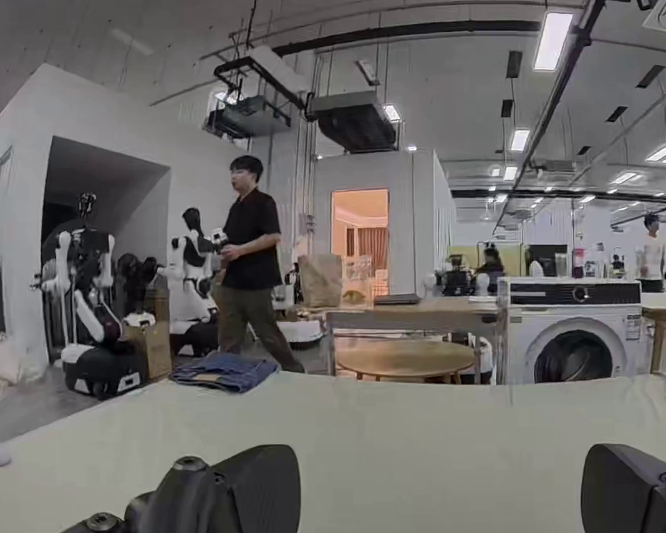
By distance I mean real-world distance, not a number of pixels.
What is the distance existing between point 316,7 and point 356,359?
19.037 ft

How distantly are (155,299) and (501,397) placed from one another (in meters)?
4.725

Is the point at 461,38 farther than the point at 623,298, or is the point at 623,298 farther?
the point at 461,38

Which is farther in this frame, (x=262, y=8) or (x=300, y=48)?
(x=262, y=8)

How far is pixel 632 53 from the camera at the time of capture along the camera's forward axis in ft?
14.238

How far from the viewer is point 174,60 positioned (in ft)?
19.958

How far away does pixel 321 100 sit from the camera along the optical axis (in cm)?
535.3

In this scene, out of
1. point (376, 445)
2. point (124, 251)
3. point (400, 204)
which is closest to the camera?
point (376, 445)

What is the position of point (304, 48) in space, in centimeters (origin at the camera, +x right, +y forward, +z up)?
(-52.0, 406.6, 273.8)

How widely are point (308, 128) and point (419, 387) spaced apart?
6546mm

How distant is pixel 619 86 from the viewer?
5593mm

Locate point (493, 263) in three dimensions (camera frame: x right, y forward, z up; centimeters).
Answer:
(276.9, 572.8, 7.9)

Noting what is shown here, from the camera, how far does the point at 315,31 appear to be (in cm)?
551.5

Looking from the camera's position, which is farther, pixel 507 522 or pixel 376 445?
pixel 376 445

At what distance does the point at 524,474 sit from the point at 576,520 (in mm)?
134

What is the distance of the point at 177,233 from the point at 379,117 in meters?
3.527

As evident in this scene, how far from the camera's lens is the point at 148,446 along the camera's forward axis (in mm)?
584

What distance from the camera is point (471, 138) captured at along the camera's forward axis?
860.8 centimetres

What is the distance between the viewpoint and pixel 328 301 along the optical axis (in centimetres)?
162.2

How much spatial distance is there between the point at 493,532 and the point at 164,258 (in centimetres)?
517.5

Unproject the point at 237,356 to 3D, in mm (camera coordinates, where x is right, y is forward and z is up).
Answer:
(-327, 1155, -290)

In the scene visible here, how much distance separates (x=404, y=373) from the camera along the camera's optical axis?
1523mm

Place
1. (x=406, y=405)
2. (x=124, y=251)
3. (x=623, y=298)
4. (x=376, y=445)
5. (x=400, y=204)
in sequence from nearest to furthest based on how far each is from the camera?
1. (x=376, y=445)
2. (x=406, y=405)
3. (x=623, y=298)
4. (x=124, y=251)
5. (x=400, y=204)
